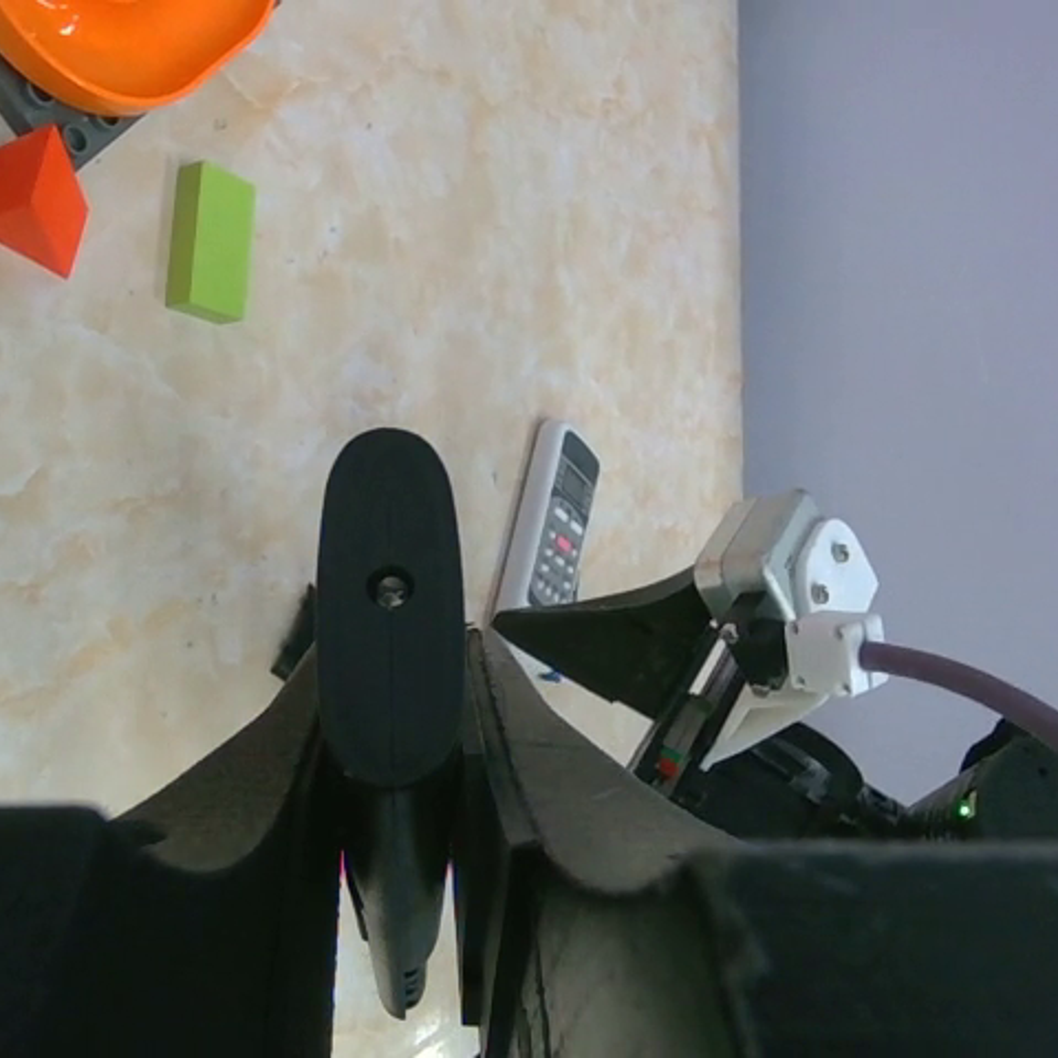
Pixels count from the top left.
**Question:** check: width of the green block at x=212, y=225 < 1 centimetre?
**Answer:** No

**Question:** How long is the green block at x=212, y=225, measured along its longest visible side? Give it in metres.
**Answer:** Maybe 0.054 metres.

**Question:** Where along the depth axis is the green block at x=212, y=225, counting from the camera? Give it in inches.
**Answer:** 13.0 inches or so.

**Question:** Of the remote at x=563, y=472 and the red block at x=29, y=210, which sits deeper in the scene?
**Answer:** I think the remote.

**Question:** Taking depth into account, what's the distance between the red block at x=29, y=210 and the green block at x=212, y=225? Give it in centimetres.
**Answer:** ~7.7 centimetres

